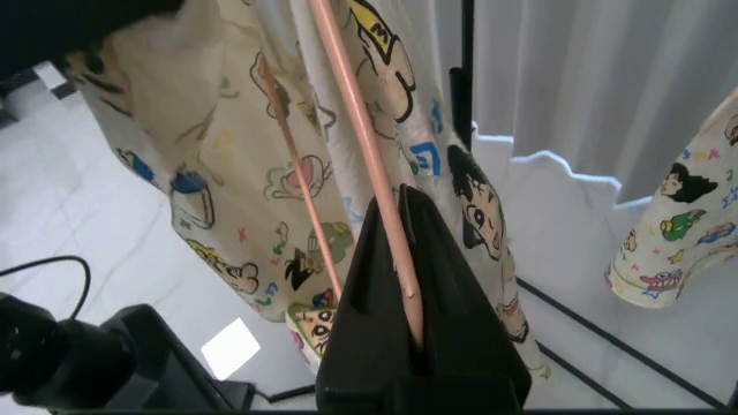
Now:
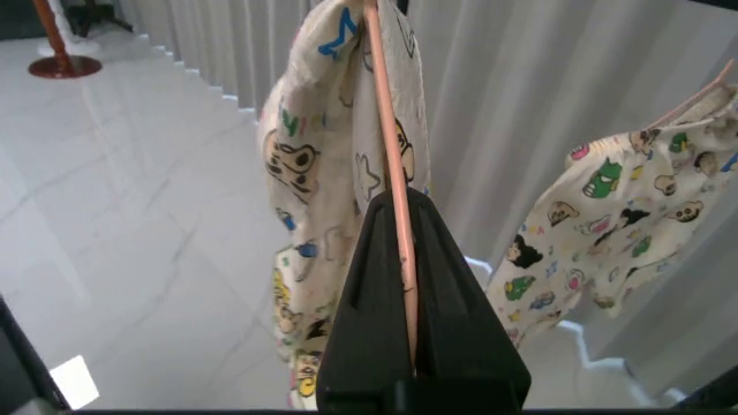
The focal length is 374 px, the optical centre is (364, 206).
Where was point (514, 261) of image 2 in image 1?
[673, 195]
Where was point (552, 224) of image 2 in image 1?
[732, 142]
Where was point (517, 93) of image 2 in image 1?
out of view
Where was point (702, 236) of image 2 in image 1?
out of view
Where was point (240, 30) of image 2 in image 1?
out of view
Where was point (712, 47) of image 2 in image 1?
out of view
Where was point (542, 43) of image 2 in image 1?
out of view
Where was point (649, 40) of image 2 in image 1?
out of view
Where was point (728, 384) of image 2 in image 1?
out of view
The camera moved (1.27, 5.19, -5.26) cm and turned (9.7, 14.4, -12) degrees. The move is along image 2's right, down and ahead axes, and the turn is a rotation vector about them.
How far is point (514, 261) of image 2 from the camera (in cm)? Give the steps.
In image 1: (673, 195)
Lens distortion: too large to triangulate
Depth by eye ≈ 55.2 cm
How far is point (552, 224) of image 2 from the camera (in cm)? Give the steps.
In image 1: (732, 142)
Lens distortion: too large to triangulate
Depth by eye ≈ 50.8 cm
